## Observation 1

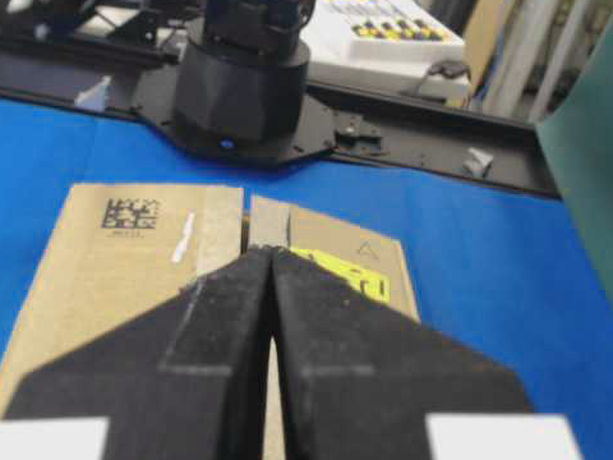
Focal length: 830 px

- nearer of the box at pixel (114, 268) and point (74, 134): box at pixel (114, 268)
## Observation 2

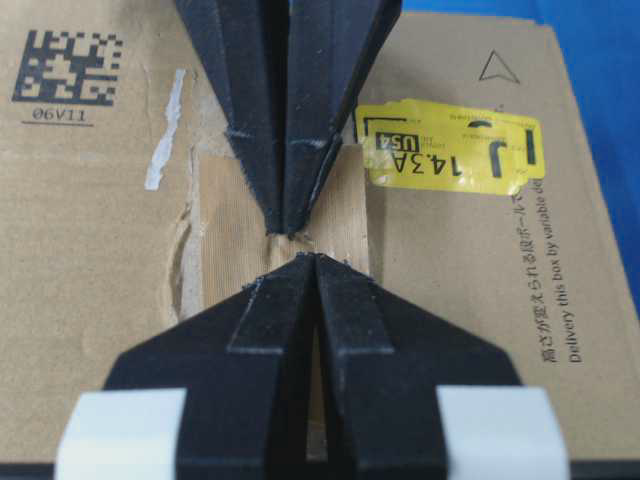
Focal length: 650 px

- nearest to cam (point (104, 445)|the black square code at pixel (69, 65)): point (104, 445)
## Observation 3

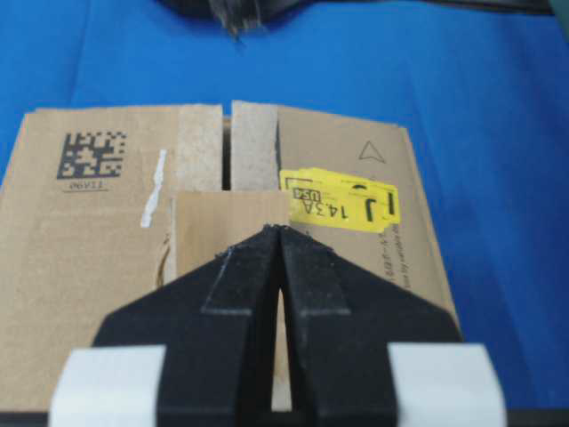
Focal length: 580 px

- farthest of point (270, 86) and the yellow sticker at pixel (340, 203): point (270, 86)
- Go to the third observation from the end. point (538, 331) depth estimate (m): 0.674
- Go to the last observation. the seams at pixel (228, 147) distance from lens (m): 0.295
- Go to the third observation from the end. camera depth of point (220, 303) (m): 0.123
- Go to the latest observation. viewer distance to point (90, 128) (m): 0.293
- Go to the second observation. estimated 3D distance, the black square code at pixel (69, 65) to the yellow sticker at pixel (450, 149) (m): 0.124
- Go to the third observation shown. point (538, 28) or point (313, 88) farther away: point (538, 28)
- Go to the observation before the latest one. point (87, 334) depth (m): 0.164
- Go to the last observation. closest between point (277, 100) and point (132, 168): point (132, 168)
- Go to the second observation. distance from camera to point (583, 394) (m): 0.174
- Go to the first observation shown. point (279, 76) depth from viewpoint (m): 0.782
